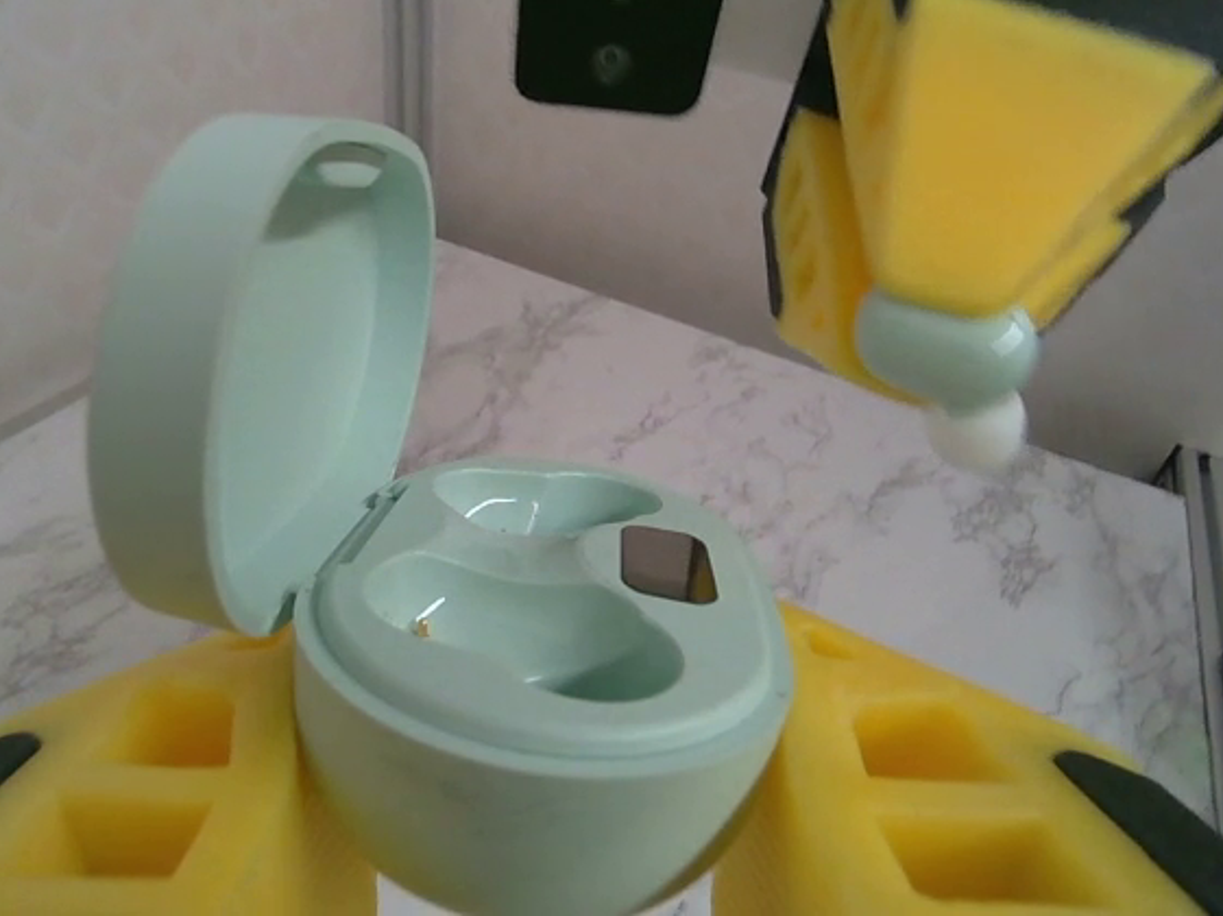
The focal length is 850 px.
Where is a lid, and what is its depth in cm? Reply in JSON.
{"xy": [256, 371], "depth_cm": 7.3}
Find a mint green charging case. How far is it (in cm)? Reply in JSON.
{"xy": [541, 712], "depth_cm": 5.3}
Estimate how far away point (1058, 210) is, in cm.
9.8
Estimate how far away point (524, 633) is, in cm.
7.0
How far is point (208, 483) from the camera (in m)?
0.05
